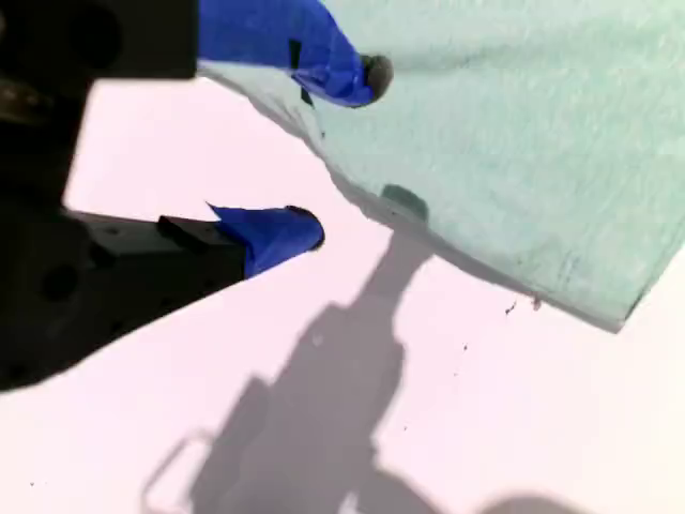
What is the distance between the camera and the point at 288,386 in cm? Approximately 14.2 cm.
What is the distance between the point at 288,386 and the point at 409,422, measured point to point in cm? Approximately 4.2 cm.
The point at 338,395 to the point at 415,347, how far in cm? Approximately 3.0 cm.
